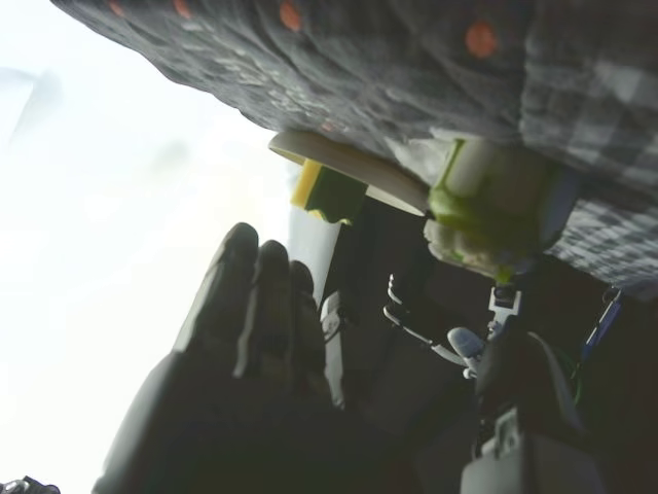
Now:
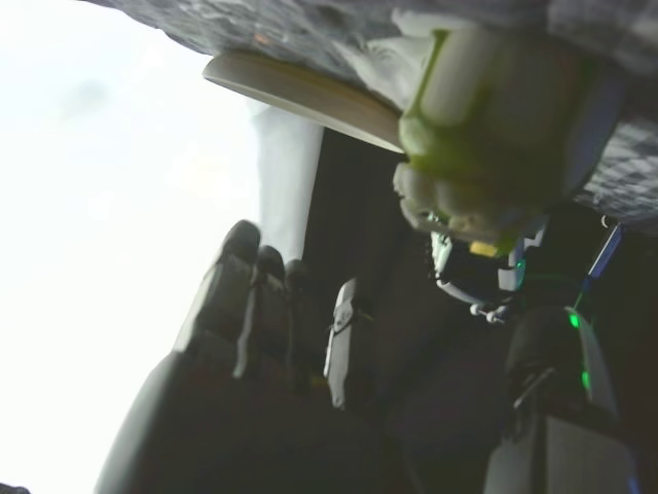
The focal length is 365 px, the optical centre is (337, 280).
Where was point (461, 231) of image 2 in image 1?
[471, 265]
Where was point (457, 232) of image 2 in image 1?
[468, 265]
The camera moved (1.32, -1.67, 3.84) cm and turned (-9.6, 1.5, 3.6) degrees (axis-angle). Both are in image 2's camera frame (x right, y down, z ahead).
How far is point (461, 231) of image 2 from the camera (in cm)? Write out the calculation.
In image 1: (471, 265)
Lens distortion: small
Without the rotation = (471, 265) rotated by (9.6, -1.5, -3.6) degrees = (460, 195)
Parallax in y = 195 - 231 = -36 px
Pixels from centre = 195 - 280 = -85 px
Depth = (focal length × move down - pixels from centre × move ahead) / parallax = (365 × (-1.67) - (-85) × 3.84) / (-36) = (-609.55 - (-326.4)) / (-36) = -283.15 / (-36) = 7.9 cm
